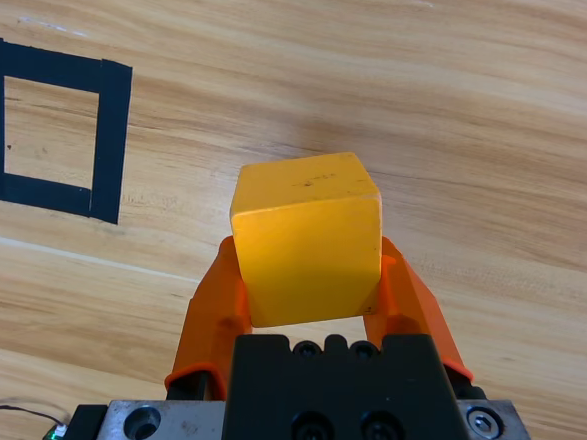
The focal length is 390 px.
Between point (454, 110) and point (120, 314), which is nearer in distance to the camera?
point (454, 110)

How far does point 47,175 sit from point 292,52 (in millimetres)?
180

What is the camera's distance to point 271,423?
6.5 centimetres

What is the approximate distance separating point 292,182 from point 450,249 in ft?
0.558

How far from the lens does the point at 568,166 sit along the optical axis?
0.237 m

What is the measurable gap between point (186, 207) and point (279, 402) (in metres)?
0.206

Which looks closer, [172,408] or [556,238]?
[172,408]

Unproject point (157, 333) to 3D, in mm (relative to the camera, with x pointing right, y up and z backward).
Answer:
(-99, -83, -283)

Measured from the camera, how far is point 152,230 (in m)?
0.264

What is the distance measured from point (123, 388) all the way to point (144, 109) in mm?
209

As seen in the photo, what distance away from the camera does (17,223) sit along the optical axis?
270 millimetres

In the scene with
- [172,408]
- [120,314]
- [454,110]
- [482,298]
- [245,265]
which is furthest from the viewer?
[120,314]

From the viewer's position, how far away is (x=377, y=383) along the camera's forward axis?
0.072 m

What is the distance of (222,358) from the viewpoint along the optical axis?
0.094 metres

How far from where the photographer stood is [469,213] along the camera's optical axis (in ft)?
0.813

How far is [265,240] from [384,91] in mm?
158

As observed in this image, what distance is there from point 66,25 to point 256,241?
21.6 centimetres

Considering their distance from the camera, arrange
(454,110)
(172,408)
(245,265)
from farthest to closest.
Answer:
(454,110), (245,265), (172,408)

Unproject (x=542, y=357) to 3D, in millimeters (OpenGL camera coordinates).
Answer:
(173, -95, -269)

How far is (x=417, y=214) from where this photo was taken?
250 mm

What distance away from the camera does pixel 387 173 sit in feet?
0.805

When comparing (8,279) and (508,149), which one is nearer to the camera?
(508,149)

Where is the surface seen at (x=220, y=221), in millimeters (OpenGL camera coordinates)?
(-48, -1, -260)
